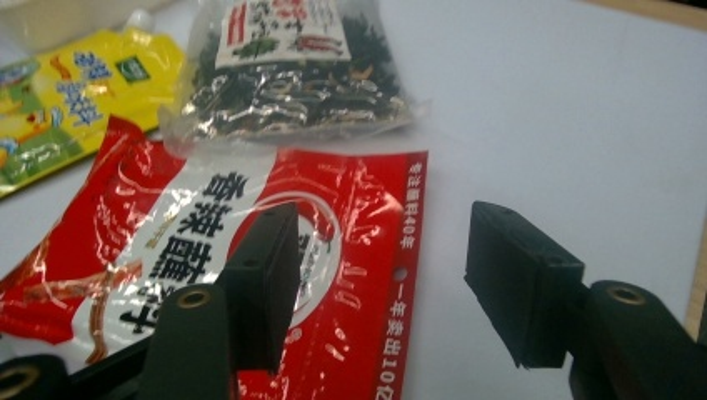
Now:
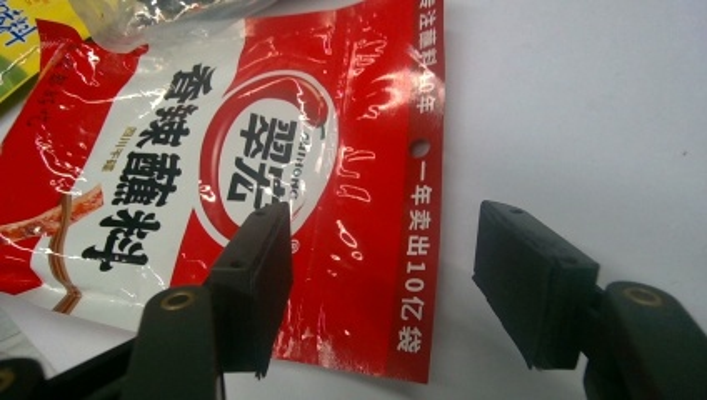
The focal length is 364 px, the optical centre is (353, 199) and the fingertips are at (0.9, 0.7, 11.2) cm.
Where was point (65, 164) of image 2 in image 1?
[115, 237]
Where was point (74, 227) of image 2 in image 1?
[114, 292]
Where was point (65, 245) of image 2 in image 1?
[106, 308]
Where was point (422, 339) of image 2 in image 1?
out of view
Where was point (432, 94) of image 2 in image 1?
[412, 235]
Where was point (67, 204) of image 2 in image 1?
[111, 271]
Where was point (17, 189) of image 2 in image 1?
[71, 252]
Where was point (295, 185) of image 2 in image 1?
[304, 285]
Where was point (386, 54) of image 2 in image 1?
[382, 198]
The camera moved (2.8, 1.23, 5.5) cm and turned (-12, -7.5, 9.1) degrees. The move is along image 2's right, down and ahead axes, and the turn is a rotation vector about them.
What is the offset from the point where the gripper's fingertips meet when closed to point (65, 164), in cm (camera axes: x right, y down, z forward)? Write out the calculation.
Match in image 1: (115, 237)
Lens distortion: small
Without the rotation = (115, 237) rotated by (12, 7.5, -9.1) degrees = (182, 191)
Disparity in x = 182 - 65 = 117 px
Pixels from centre = 182 - 353 = -171 px
Depth = (focal length · move right - pixels from centre · move ahead) / disparity = (364 · 2.8 - (-171) · 5.5) / 117 = (1019.2 - (-940.5)) / 117 = 1959.7 / 117 = 16.7 cm
Right of the camera = (x - centre x) · depth / focal length = (65 - 353) · 16.7 / 364 = -13.2 cm
Down from the camera = (y - centre y) · depth / focal length = (164 - 199) · 16.7 / 364 = -1.6 cm
From the fingertips = (right, down, depth) - fingertips = (-13.2, -1.6, 16.7) - (0.9, 0.7, 11.2) = (-14.1, -2.3, 5.5) cm
Would the fingertips close on that exact spot? no
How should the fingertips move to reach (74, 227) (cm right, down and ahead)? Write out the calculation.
Match in image 1: (114, 292)
Lens distortion: small
Without the rotation = (114, 292) rotated by (12, 7.5, -9.1) degrees = (194, 239)
Disparity in x = 194 - 74 = 120 px
Pixels from centre = 194 - 353 = -159 px
Depth = (focal length · move right - pixels from centre · move ahead) / disparity = (364 · 2.8 - (-159) · 5.5) / 120 = (1019.2 - (-874.5)) / 120 = 1893.7 / 120 = 15.8 cm
Right of the camera ≈ -12.3 cm
Down from the camera ≈ 1.2 cm
From the fingertips = (right, down, depth) - fingertips = (-12.3, 1.2, 15.8) - (0.9, 0.7, 11.2) = (-13.2, 0.5, 4.6) cm
Would the fingertips close on that exact spot? no
